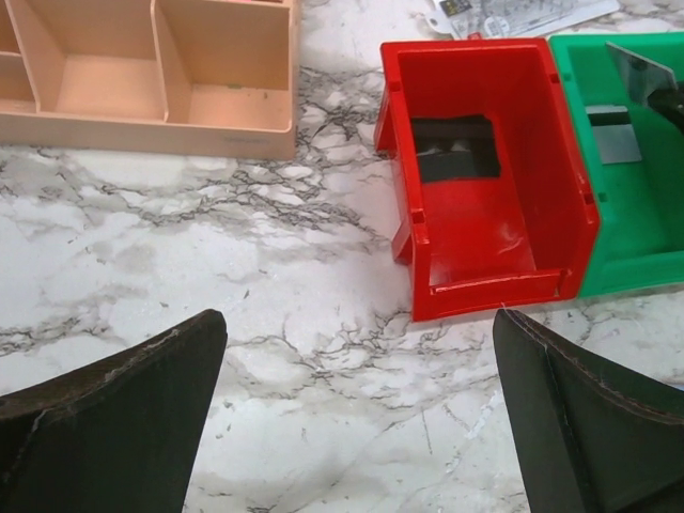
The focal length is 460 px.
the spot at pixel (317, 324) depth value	32.9 cm
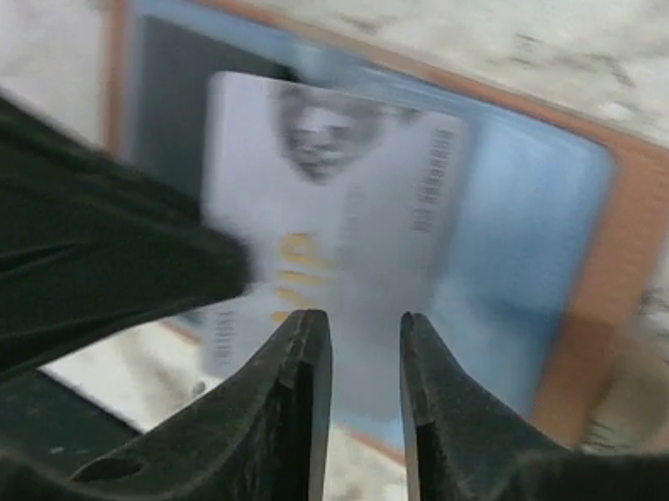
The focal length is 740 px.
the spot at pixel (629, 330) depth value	15.2 cm
